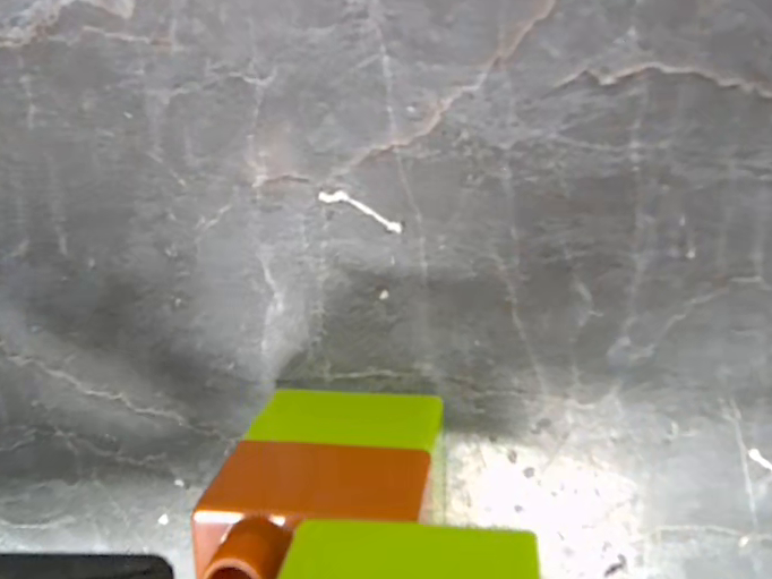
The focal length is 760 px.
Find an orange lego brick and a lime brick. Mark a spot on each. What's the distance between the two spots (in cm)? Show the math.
Orange lego brick: pixel (283, 483), depth ≈ 11.1 cm
Lime brick: pixel (306, 416), depth ≈ 12.9 cm
Gap in the image plane ≈ 0.5 cm
Depth gap = 12.9 - 11.1 = 1.8 cm
Distance = √(gap in the image plane² + depth gap²) = √(0.5² + 1.8²) = 1.9 cm
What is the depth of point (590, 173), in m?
0.125
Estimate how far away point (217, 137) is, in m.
0.134
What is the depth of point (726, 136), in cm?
12.1
